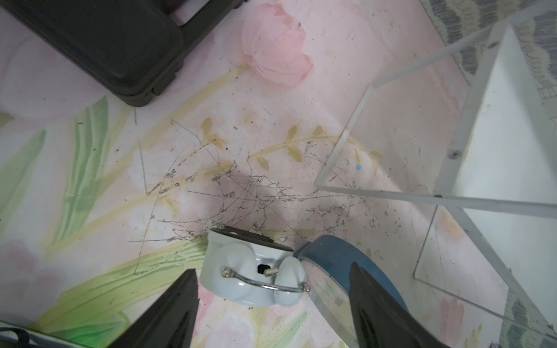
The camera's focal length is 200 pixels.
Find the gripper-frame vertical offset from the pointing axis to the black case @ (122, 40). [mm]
102 mm up
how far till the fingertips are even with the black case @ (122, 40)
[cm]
~10.6 cm
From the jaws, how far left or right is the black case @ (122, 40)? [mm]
112 mm left
